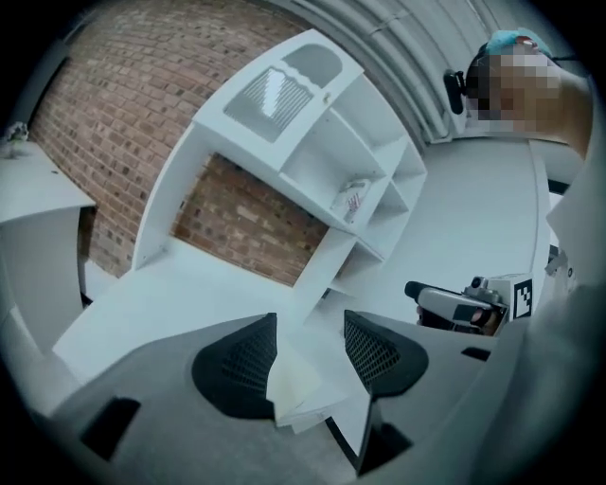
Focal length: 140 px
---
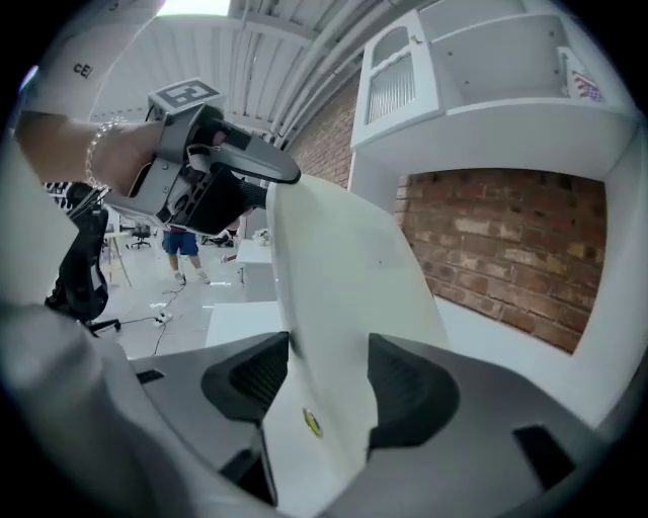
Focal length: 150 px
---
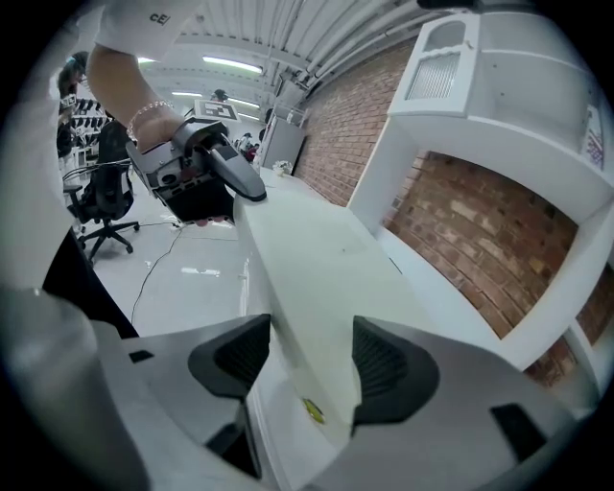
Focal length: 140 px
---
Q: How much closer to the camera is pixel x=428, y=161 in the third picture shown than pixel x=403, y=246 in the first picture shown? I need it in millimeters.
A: 473 mm
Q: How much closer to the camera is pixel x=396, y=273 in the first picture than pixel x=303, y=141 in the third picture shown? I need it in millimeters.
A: 1250 mm
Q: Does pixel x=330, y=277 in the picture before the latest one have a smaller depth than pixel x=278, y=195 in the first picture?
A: yes
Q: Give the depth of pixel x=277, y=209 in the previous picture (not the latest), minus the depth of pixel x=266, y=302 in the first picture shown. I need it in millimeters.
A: -525 mm
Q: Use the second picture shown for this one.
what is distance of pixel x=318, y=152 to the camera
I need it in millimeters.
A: approx. 1370 mm
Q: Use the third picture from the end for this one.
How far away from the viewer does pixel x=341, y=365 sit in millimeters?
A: approx. 518 mm
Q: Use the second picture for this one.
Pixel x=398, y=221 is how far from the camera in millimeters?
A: approx. 631 mm
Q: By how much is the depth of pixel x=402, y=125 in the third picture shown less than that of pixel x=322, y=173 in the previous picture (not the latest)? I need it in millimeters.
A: 868 mm
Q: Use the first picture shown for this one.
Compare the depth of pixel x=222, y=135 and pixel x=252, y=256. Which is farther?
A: pixel x=252, y=256
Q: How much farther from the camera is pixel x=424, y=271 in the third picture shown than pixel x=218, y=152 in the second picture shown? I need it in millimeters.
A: 354 mm
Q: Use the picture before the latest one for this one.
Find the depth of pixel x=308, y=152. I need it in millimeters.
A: approx. 1616 mm
